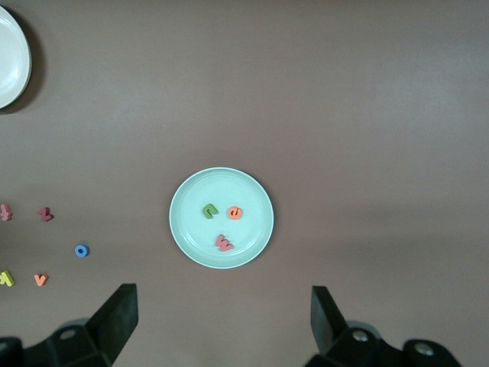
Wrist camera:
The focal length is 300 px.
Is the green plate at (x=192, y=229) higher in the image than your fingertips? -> Yes.
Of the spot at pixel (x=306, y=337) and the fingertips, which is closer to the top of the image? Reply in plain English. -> The fingertips are nearer the top of the image than the spot at pixel (x=306, y=337).
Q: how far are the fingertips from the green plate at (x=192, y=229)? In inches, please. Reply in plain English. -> The fingertips are 17.2 in from the green plate at (x=192, y=229).
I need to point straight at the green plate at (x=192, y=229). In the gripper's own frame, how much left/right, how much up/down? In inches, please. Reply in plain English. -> The in-plane displacement from the gripper axis to the green plate at (x=192, y=229) amounts to 3.7 in to the left and 3.1 in down.
